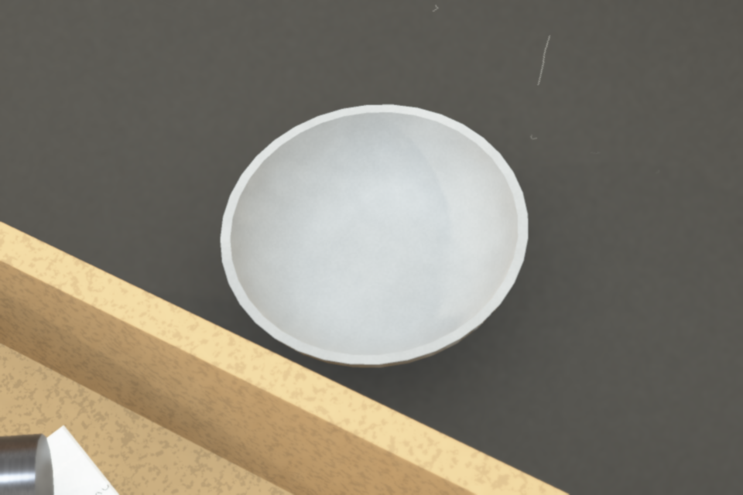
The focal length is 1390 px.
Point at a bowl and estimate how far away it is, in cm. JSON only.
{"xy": [374, 235], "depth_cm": 45.3}
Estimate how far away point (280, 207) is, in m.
0.45
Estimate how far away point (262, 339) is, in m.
0.44
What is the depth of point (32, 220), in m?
0.47
